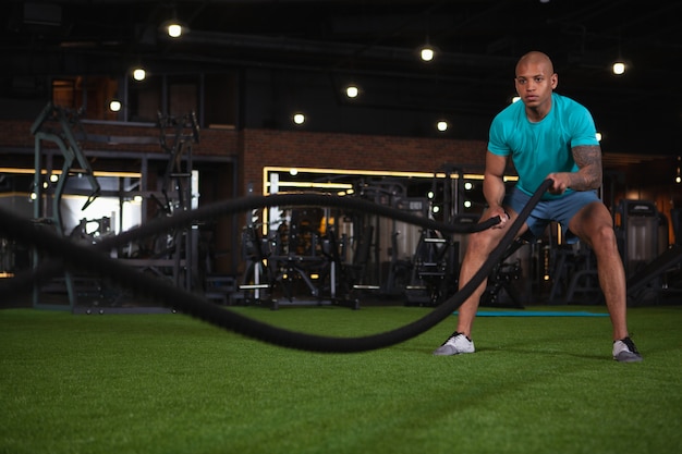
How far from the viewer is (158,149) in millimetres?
13961

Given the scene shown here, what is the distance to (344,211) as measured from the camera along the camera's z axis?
10.7 m

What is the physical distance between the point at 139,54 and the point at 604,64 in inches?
287

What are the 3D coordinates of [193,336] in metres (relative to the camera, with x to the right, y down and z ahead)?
(-0.79, 0.59, 4.44)

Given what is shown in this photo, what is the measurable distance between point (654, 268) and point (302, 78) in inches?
317

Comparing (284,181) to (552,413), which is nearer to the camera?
(552,413)

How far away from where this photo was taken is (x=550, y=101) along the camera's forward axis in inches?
134

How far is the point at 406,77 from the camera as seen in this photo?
15.1 meters

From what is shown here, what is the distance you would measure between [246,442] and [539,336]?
297cm

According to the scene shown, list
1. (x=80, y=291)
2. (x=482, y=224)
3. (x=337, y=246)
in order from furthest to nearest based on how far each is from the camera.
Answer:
(x=80, y=291) > (x=337, y=246) > (x=482, y=224)

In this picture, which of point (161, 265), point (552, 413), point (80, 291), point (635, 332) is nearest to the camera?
point (552, 413)

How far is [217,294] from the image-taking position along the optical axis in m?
8.68

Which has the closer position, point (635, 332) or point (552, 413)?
point (552, 413)

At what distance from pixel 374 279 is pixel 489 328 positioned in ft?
19.3

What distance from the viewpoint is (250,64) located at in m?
13.9

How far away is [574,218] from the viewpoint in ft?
11.2

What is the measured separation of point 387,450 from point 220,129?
13168 mm

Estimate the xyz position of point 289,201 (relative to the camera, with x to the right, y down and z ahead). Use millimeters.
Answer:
(-115, -56, 1850)

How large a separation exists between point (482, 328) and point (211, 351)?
6.52 feet

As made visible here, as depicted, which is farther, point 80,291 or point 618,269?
point 80,291

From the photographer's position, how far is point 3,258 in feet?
48.7

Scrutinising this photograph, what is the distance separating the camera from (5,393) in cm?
245

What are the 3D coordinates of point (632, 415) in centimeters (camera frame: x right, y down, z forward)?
(72, 46, 205)
